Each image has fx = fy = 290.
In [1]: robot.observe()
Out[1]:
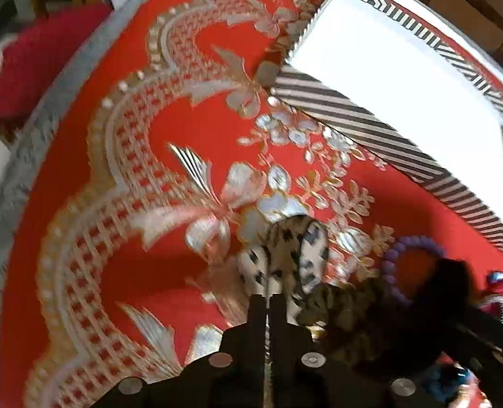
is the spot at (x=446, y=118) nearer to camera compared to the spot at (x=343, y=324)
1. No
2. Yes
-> 1
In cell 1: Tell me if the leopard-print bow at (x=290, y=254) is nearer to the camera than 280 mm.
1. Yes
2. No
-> 1
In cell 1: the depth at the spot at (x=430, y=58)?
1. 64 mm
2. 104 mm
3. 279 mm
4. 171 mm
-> 3
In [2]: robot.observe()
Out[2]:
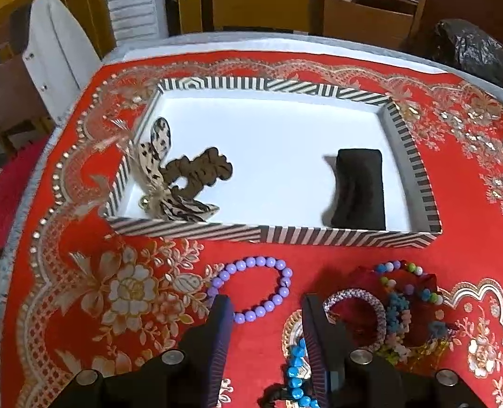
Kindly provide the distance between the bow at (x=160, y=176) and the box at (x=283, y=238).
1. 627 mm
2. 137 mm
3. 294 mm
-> 2
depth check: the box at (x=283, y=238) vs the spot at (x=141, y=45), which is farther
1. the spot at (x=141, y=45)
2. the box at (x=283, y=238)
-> 1
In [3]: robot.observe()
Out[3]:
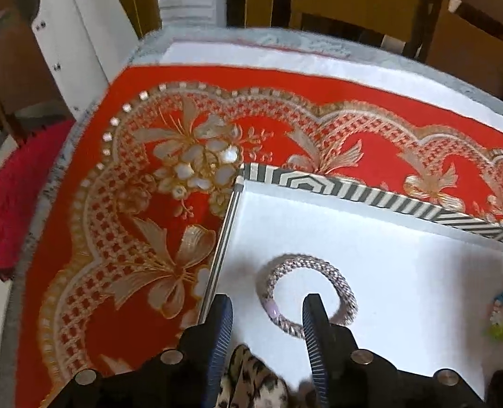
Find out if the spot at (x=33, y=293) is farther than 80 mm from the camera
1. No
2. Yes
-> 2
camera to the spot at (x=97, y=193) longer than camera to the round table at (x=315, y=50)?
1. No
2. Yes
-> 1
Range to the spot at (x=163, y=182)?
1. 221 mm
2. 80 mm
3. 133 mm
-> 1
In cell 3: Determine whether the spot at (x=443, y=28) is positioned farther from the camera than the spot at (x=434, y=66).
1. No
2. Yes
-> 1
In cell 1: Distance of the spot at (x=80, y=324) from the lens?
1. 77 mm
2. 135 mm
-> 2
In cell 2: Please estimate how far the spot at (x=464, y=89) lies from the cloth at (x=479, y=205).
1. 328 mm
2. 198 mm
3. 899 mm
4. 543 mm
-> 1
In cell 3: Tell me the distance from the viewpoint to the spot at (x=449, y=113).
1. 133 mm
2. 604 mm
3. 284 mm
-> 3
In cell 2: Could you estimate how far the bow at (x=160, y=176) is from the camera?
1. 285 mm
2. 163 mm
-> 1
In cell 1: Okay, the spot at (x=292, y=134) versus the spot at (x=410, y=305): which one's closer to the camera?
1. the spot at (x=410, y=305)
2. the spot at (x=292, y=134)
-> 1
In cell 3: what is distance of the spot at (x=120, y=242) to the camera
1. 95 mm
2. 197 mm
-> 2
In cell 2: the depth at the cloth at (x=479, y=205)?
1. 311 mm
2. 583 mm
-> 1
